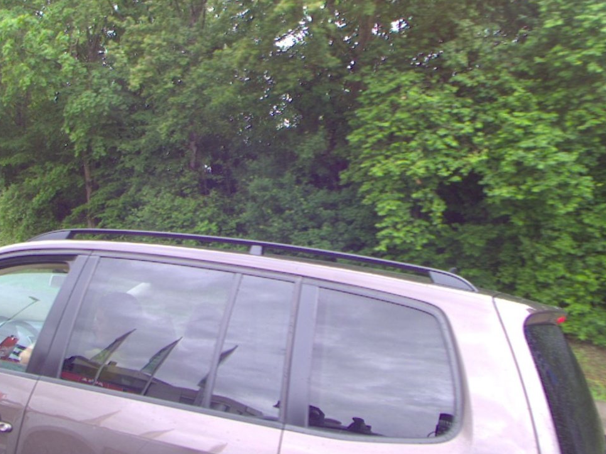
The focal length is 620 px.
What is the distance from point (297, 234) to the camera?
16.3 m

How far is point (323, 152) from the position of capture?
1541 centimetres

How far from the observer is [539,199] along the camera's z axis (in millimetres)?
12187

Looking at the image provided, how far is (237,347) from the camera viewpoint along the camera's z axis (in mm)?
3044

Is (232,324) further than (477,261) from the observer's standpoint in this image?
No

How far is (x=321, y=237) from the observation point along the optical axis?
1633 cm

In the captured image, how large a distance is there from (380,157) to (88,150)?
1345 cm

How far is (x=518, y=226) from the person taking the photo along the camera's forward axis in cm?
1406

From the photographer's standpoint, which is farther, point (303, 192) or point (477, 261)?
point (303, 192)

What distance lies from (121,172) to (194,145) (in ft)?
10.8

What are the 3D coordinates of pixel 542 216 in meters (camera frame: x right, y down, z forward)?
(5.04, -0.18, 13.91)

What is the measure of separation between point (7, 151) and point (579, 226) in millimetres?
21681

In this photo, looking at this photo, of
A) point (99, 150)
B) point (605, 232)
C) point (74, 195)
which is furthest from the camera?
point (74, 195)

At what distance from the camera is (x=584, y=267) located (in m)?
13.7

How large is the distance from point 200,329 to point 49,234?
25.8 metres

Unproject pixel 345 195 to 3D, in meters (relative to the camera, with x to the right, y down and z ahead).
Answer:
(1.02, -0.75, 16.10)

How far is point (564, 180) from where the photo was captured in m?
11.7

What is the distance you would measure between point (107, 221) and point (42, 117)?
5.80 meters

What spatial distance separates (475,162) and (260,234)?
313 inches

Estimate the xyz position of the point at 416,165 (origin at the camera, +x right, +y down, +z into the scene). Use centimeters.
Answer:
(224, -117, 1300)

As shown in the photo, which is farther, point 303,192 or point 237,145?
point 237,145

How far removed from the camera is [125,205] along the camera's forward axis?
22077mm

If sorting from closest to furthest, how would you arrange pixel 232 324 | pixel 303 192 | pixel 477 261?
pixel 232 324 → pixel 477 261 → pixel 303 192
